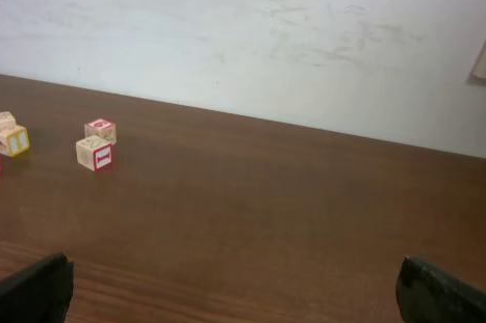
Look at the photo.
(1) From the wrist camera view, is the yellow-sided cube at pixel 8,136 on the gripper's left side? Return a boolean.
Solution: True
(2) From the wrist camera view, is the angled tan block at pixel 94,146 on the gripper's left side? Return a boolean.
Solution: True
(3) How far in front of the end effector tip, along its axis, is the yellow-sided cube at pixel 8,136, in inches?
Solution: 11.9 in
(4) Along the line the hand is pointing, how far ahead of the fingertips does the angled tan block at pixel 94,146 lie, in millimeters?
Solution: 302 mm
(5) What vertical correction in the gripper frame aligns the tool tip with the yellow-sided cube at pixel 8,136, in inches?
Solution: Down by 3.3 in
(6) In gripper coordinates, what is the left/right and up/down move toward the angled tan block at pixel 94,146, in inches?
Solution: Left by 6.8 in and down by 3.8 in
